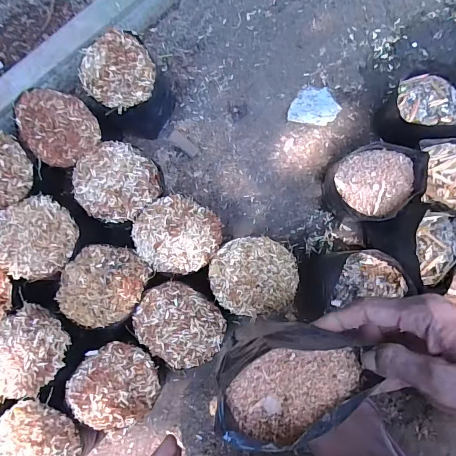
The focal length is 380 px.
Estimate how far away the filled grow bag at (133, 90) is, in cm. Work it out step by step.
Edge pixels: (95, 40), (158, 135)
Actual size ~ 14.8 cm
Size in the image = sqrt((158 - 95)**2 + (135 - 40)**2) = 114 px
Depth = focal length * actual size / size in the image = 380 * 14.8 / 114 = 49.3 cm
